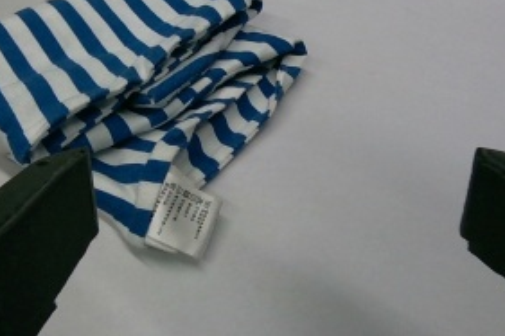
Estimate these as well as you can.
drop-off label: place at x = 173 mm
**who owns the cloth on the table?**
Can't tell who owns it from a photo.

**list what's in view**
A blue and white striped cloth with a white tag, a pale surface, and two dark gripper fingers.

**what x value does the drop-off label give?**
173 mm

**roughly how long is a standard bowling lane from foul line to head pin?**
About 18 m (60 ft)

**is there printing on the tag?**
Yes, there is.

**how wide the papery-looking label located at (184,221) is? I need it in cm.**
about 2.4 centimetres

